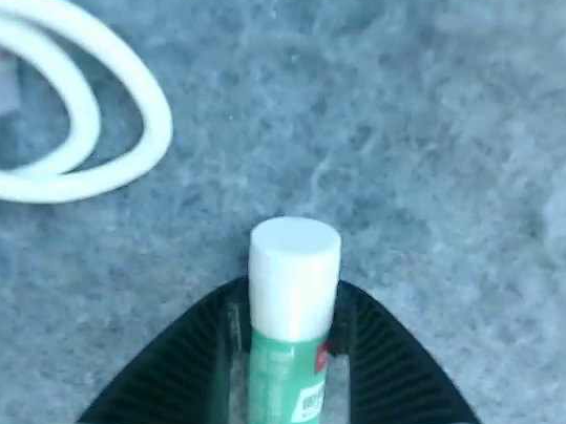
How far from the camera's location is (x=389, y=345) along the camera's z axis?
10.0 centimetres

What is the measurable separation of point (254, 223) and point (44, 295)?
0.060 meters

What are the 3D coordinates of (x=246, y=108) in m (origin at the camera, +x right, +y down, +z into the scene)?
(-0.008, -0.023, 0.106)

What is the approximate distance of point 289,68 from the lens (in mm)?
102

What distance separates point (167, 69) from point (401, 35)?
0.051m

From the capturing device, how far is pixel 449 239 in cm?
11.5

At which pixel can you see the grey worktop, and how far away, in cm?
[469, 109], 10.2 cm

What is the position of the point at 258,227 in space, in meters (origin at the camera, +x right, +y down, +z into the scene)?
(-0.006, 0.004, 0.113)

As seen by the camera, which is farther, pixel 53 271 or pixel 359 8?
pixel 53 271

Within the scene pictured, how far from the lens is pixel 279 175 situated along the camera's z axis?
112mm

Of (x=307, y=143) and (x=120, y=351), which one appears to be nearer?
(x=307, y=143)

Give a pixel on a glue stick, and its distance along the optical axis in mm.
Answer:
(294,267), 107 mm

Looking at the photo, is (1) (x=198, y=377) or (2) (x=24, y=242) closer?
(1) (x=198, y=377)

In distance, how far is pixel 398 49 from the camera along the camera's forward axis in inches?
3.88

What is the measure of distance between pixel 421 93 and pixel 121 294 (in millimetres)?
91

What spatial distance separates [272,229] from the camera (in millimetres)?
113

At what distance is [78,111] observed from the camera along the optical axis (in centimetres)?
10.4

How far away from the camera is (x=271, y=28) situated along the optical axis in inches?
3.91

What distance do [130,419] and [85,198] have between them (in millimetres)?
57
